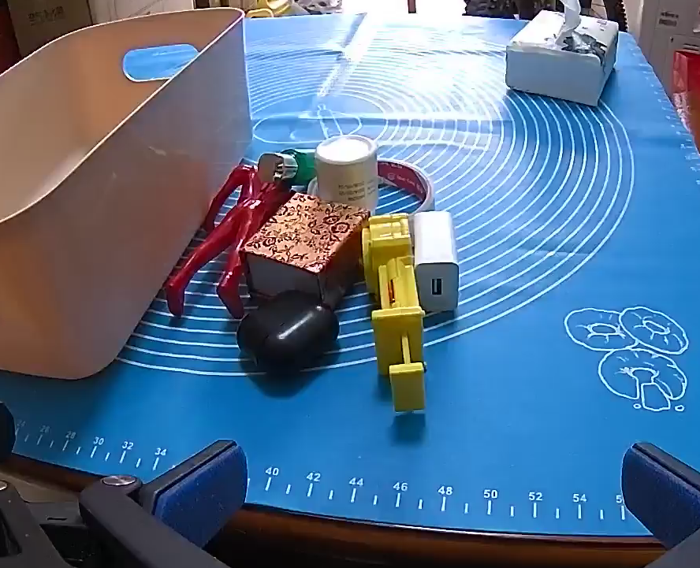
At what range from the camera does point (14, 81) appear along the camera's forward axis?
415mm

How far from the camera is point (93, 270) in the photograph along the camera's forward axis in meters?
0.280

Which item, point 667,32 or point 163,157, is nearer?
point 163,157

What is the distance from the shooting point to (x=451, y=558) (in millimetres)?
224

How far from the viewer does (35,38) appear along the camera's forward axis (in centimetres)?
106.3

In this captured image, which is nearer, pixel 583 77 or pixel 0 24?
pixel 583 77

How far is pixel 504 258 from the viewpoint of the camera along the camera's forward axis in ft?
1.149

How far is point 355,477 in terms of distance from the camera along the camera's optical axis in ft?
0.825

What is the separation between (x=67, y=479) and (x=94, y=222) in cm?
12.9

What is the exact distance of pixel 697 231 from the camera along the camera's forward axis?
354 mm

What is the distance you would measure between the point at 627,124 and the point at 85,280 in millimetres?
446

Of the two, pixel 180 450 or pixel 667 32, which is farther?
pixel 667 32

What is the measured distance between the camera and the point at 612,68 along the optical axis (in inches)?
21.13

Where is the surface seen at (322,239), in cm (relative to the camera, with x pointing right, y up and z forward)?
(-1.5, 2.4, 32.1)

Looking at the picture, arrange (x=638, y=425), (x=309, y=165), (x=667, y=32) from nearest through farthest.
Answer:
(x=638, y=425)
(x=309, y=165)
(x=667, y=32)

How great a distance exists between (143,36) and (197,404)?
337 millimetres

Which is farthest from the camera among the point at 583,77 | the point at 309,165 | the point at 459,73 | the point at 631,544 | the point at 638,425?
the point at 459,73

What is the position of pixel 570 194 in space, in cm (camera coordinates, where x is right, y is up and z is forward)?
(15.4, 6.5, 39.4)

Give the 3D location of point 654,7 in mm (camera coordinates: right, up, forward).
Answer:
(792, 772, 1317)

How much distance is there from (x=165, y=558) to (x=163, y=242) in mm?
295

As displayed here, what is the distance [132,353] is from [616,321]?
274 millimetres

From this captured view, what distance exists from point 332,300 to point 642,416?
17.3 cm

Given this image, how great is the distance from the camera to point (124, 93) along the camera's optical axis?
490mm
